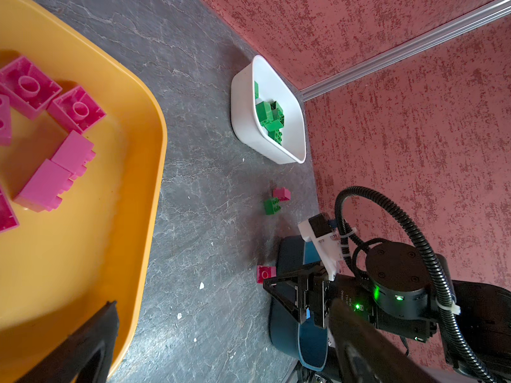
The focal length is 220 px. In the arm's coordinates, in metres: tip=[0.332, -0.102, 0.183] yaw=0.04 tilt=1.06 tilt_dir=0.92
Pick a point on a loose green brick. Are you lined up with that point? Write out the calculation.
Loose green brick: at (271, 206)
Spot straight below the gripper: (85, 283)
Offset right in the picture ≈ 0.345 m
Offset up in the picture ≈ 0.120 m
Picture right, in the arm's axes = (cos(yaw), sin(yaw)) = (cos(0.04), sin(0.04)) = (0.999, 0.040)
Picture up, in the arm's axes = (-sin(yaw), cos(yaw)) = (-0.040, 0.999)
Move = offset right × picture right + offset up × picture up = 0.345 × (0.999, 0.040) + 0.120 × (-0.040, 0.999) = (0.340, 0.134) m
Goal = tip + move = (0.332, -0.102) + (0.340, 0.134) = (0.672, 0.032) m
Distance to move = √(0.340² + 0.134²) = 0.365 m
Lined up (within 0.02 m)? 0.365 ≥ 0.02, so no
